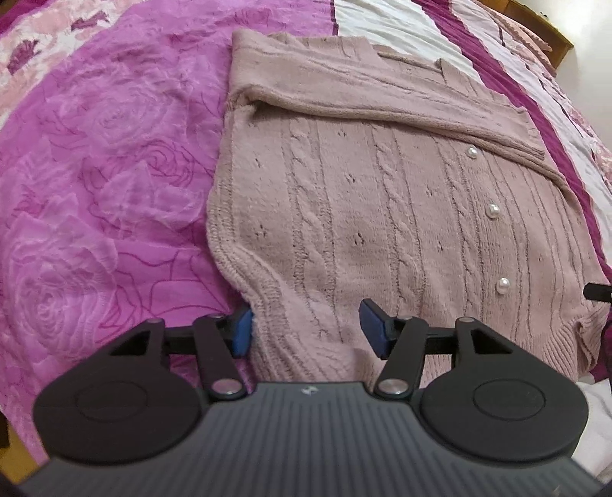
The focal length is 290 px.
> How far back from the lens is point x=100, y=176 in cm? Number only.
17.1
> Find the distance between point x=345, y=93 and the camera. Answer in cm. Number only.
24.3
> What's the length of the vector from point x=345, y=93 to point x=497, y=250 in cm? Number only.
20.0
